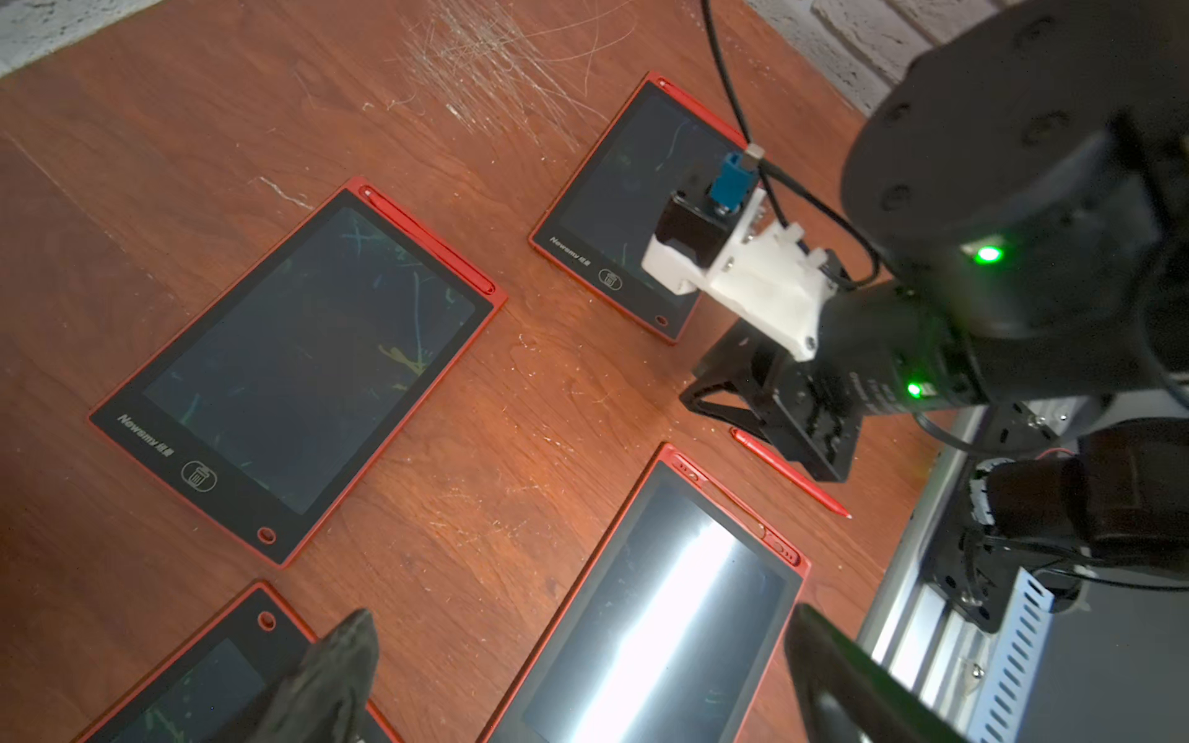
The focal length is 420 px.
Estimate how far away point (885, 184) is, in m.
0.118
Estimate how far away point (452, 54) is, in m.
0.357
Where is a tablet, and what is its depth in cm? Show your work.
Location: (257, 413)
Edge pixels: (222, 295), (393, 436)
Apparent size = sqrt((393 - 222)^2 + (436 - 295)^2) = 222 px
Real size ≈ 14.3 cm
Depth = focal length * real size / apparent size = 420 * 14.3 / 222 = 27.1 cm
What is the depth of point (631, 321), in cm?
33.4
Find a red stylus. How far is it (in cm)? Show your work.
Location: (827, 501)
Edge pixels: (731, 428), (850, 518)
Apparent size = sqrt((850 - 731)^2 + (518 - 428)^2) = 149 px
Real size ≈ 11.8 cm
Depth = focal length * real size / apparent size = 420 * 11.8 / 149 = 33.3 cm
